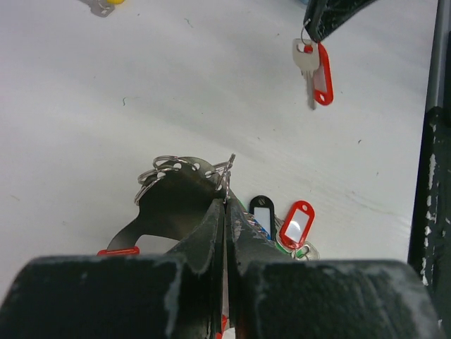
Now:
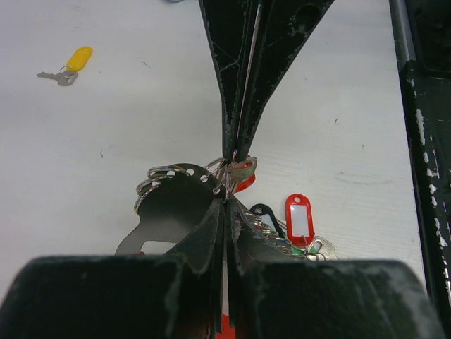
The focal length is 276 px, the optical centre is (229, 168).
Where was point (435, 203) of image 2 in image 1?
[426, 244]
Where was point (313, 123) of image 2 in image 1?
[338, 137]
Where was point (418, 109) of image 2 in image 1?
[433, 154]
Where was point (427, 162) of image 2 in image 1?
[429, 205]
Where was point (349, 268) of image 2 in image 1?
on the gripper
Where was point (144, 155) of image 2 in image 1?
[168, 117]
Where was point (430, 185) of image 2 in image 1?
[427, 227]
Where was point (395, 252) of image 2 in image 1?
hidden
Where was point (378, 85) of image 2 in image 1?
[404, 119]
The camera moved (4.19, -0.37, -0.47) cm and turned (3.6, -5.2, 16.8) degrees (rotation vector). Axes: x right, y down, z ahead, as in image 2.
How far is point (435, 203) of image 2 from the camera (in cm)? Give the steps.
In image 1: (426, 244)
Lens distortion: small
With the camera's turn undone = (426, 244) rotated by (-3.6, 5.2, -16.8) degrees = (487, 199)
Shift in x = 487 − 435 = 52 px
Pixels from centre = 487 − 229 = 258 px
Depth = (focal length × move right − pixels from centre × move ahead) ÷ shift = (276 × 4.19 − 258 × (-0.47)) ÷ 52 = (1156.44 − (-121.26)) ÷ 52 = 1277.7 ÷ 52 = 24.6 cm
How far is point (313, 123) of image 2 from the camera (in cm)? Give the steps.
In image 1: (338, 137)
Lens distortion: small
With the camera's turn undone = (338, 137) rotated by (-3.6, 5.2, -16.8) degrees = (355, 119)
Shift in x = 355 − 313 = 42 px
Pixels from centre = 355 − 229 = 126 px
Depth = (focal length × move right − pixels from centre × move ahead) ÷ shift = (276 × 4.19 − 126 × (-0.47)) ÷ 42 = (1156.44 − (-59.22)) ÷ 42 = 1215.66 ÷ 42 = 28.9 cm
